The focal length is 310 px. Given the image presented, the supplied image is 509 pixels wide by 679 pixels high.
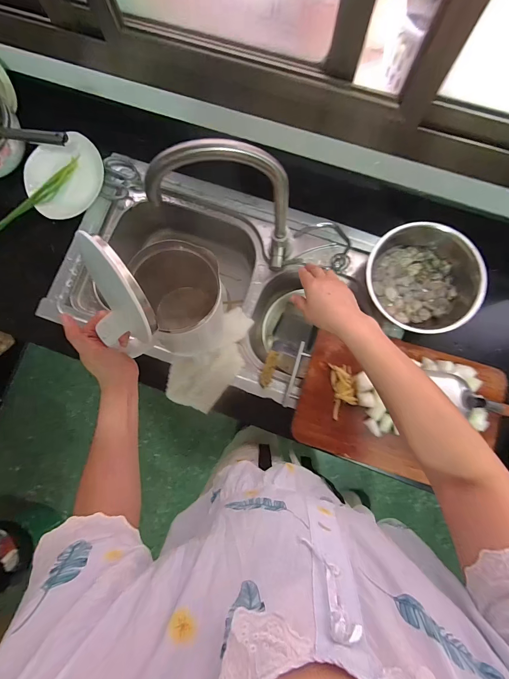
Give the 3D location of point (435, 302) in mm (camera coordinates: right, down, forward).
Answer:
(400, -81, 687)

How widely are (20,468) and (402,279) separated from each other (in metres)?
1.80

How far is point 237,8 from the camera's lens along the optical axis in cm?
44.2

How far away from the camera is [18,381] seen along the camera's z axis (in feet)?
4.65

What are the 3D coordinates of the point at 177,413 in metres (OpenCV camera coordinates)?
(-0.356, 0.342, 1.440)

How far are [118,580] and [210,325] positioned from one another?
49.9 cm

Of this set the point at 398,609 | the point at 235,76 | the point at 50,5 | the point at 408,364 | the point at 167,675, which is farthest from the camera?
the point at 235,76

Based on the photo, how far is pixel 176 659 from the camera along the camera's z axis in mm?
181

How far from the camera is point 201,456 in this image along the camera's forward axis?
1408 millimetres

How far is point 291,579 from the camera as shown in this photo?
0.24 metres

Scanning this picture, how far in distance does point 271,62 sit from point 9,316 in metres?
1.44

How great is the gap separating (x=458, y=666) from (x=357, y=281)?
65.9cm

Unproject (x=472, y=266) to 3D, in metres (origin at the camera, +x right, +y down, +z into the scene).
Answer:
(0.446, -0.148, 0.636)

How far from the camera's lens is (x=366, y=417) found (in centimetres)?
64.6

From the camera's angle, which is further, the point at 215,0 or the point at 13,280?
the point at 13,280

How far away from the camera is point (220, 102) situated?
0.75m

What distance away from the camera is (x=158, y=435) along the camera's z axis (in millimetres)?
1405

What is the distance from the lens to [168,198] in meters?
0.77

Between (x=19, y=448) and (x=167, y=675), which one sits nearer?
(x=167, y=675)

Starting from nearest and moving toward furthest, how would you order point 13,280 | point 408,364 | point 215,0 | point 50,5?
point 408,364 → point 215,0 → point 50,5 → point 13,280

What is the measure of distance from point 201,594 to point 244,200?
746 millimetres

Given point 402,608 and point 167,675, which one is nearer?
point 167,675

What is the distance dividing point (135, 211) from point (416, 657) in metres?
0.88
